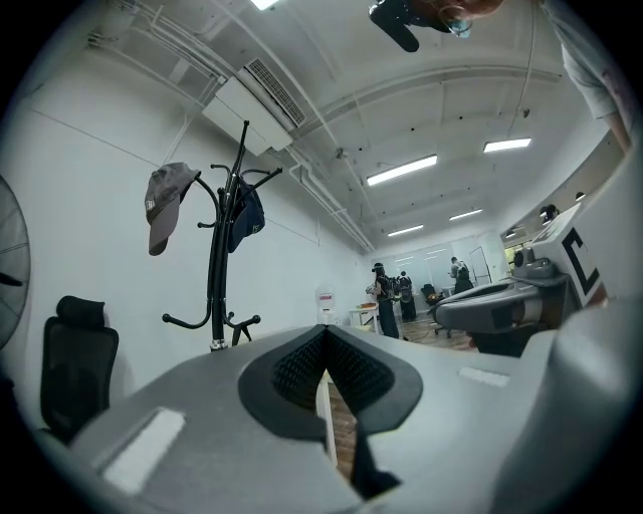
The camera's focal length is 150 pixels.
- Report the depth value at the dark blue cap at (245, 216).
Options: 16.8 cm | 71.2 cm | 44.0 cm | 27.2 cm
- 44.0 cm
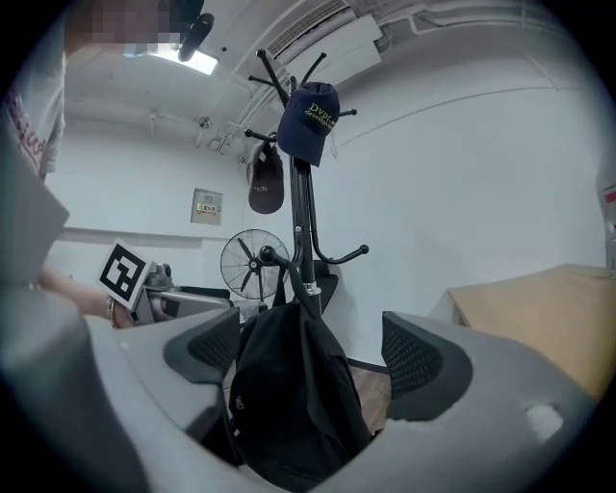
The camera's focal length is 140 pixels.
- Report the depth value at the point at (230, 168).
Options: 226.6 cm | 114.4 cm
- 226.6 cm
